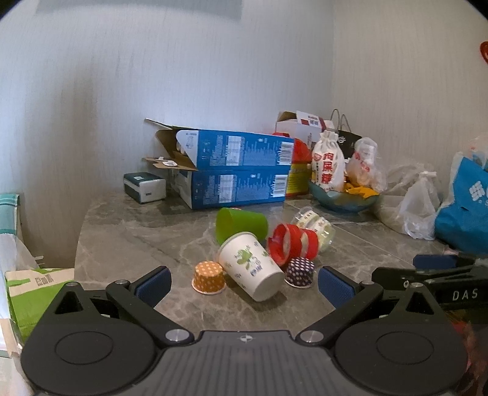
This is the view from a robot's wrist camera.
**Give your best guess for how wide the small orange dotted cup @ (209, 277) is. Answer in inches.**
Edge to edge, the small orange dotted cup @ (209, 277) spans 1.7in.

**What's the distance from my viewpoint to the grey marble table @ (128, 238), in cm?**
From the viewpoint of this photo, the grey marble table @ (128, 238) is 41.3cm away.

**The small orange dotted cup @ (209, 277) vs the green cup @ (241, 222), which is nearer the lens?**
Comparing the small orange dotted cup @ (209, 277) with the green cup @ (241, 222), the nearer to the camera is the small orange dotted cup.

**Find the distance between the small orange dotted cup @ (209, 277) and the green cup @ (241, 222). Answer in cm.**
The segment joining the small orange dotted cup @ (209, 277) and the green cup @ (241, 222) has a length of 13.0cm.

